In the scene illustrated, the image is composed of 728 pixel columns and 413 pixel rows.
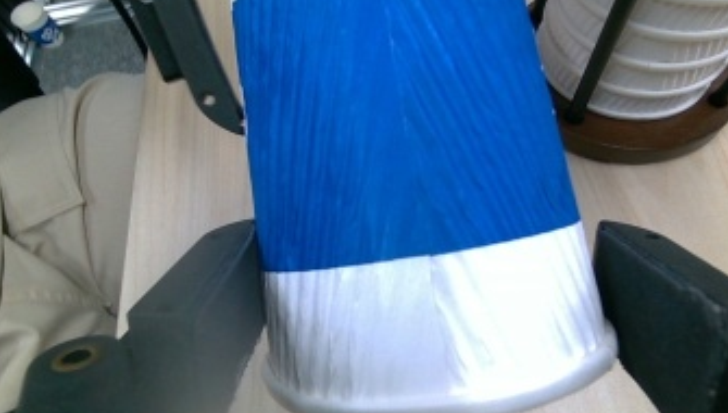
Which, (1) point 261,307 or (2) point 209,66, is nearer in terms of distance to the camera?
(1) point 261,307

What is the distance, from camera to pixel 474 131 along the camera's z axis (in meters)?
0.066

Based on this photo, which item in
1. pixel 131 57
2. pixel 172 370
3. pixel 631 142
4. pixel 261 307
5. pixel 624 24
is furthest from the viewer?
pixel 131 57

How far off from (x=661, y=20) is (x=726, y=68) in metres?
0.071

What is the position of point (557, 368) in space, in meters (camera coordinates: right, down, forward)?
(0.028, 0.023, 0.066)

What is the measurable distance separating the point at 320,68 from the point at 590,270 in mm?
52

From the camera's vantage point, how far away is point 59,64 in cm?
126.0

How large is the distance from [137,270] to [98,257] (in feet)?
0.401

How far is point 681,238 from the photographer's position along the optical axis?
0.619ft

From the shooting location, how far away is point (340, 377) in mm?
67

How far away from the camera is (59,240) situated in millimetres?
301

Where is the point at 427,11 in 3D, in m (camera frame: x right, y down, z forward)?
(0.009, -0.027, 0.065)

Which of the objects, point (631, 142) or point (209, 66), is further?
point (631, 142)

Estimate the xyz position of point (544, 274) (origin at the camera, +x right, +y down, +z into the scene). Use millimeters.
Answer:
(26, 10, 67)

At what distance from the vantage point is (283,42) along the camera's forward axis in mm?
70

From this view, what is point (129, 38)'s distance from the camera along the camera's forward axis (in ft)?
4.154

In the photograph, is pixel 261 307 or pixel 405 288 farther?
pixel 261 307

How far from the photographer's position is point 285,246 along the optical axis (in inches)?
2.89

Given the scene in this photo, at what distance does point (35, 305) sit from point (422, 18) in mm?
301

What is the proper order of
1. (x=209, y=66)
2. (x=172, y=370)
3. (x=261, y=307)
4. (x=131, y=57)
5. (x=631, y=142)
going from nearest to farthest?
(x=172, y=370), (x=261, y=307), (x=209, y=66), (x=631, y=142), (x=131, y=57)

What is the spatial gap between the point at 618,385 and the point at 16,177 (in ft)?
1.148

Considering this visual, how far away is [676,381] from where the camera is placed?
0.068 metres

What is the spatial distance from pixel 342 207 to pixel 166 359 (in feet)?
0.102
